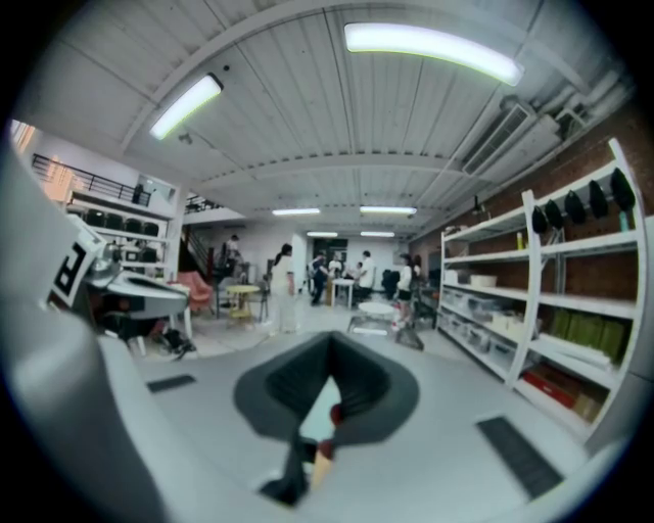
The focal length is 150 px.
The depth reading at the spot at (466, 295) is 1.8 meters.
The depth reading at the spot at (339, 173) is 2.7 meters.
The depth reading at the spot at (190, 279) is 2.8 meters.
